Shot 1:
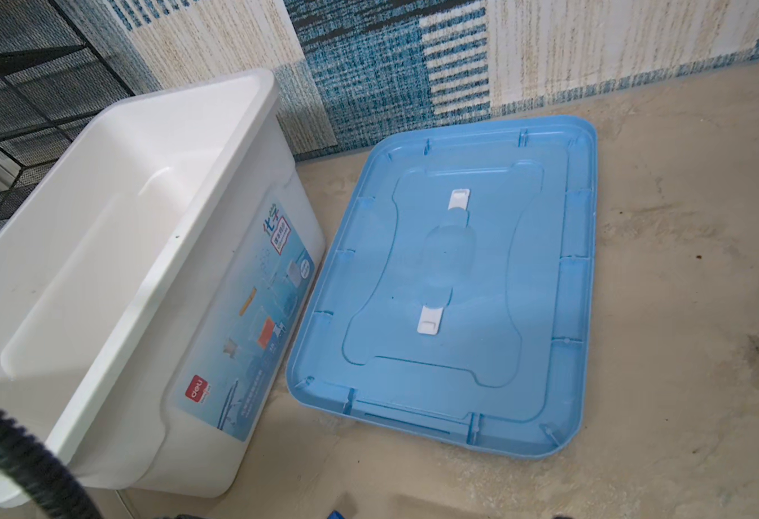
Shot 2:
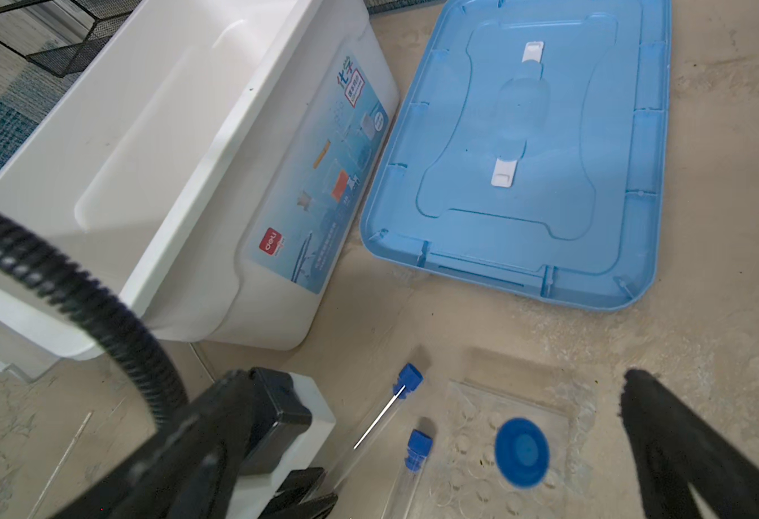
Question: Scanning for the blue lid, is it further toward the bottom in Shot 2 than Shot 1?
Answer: no

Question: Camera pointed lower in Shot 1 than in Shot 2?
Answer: no

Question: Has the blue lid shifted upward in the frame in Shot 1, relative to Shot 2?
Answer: no

